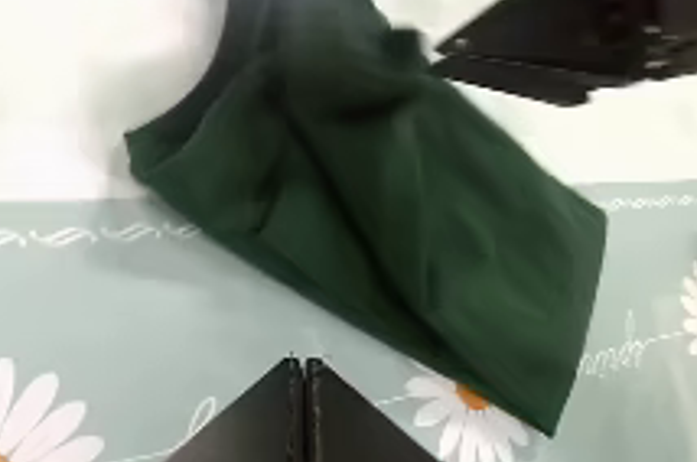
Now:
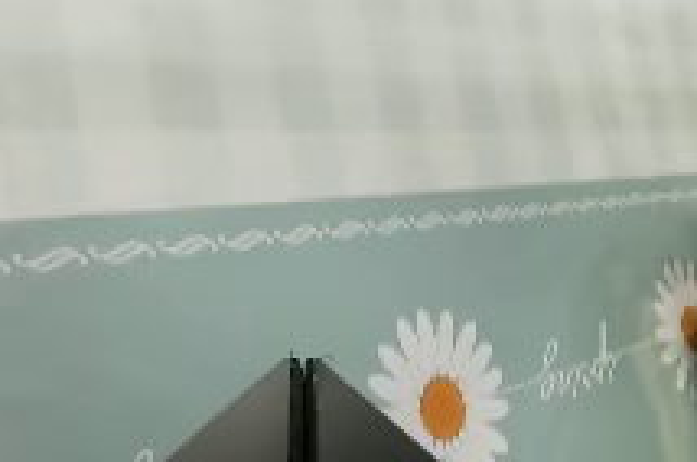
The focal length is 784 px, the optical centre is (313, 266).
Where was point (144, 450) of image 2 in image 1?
[207, 398]
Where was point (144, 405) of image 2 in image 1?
[208, 359]
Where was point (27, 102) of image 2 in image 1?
[114, 93]
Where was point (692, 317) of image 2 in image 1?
out of view
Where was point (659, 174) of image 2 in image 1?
[691, 175]
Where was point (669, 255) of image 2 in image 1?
out of view
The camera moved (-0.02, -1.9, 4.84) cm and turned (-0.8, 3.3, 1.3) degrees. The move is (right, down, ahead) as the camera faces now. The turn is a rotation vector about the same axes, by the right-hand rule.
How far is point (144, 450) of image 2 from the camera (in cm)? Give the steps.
In image 1: (207, 398)
Lens distortion: small
Corrected for the turn = (207, 398) rotated by (0.8, -3.3, -1.3) degrees = (164, 391)
Shift in y = 391 - 450 = -59 px
Pixels from centre = 391 - 266 = 125 px
Depth = (focal length * move down - pixels from centre * move ahead) / shift = (784 * (-1.9) - 125 * 4.84) / (-59) = (-1489.6 - 605) / (-59) = -2094.6 / (-59) = 35.5 cm
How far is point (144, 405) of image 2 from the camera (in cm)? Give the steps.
In image 1: (208, 359)
Lens distortion: small
Corrected for the turn = (208, 359) rotated by (0.8, -3.3, -1.3) degrees = (164, 352)
Shift in y = 352 - 405 = -53 px
Pixels from centre = 352 - 266 = 86 px
Depth = (focal length * move down - pixels from centre * move ahead) / shift = (784 * (-1.9) - 86 * 4.84) / (-53) = (-1489.6 - 416.24) / (-53) = -1905.84 / (-53) = 36.0 cm
